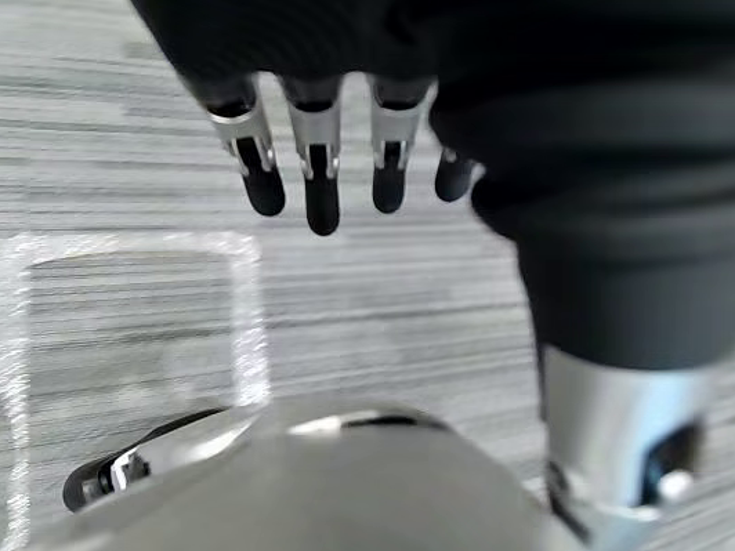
### i need the depth for the spot at x=102, y=446
(in cm)
46.8

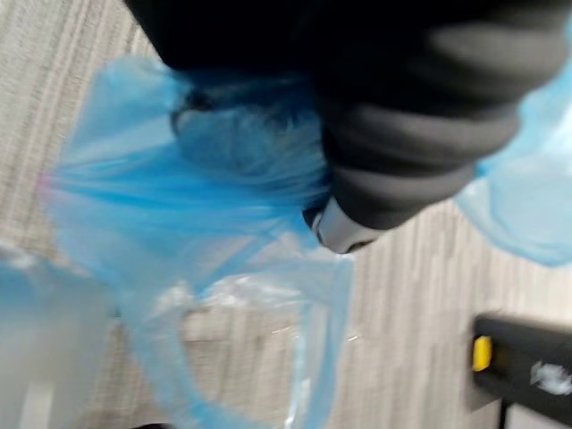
### i need the depth for the blue bag located at x=206, y=179
(in cm)
13.8

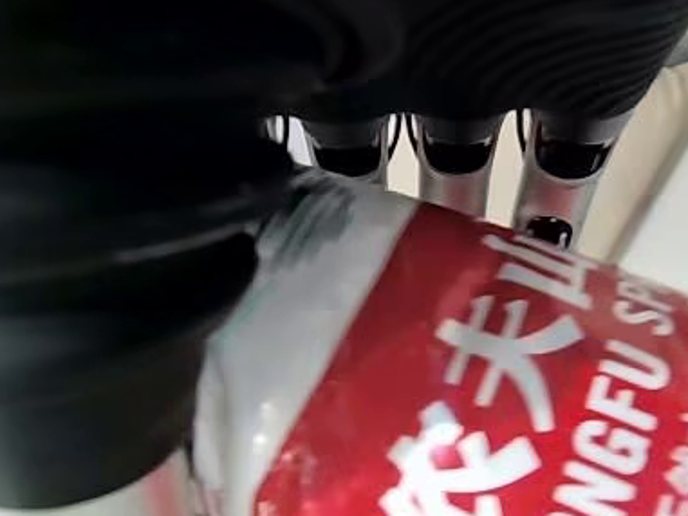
### i need the depth for the label located at x=571, y=480
(in cm)
6.6

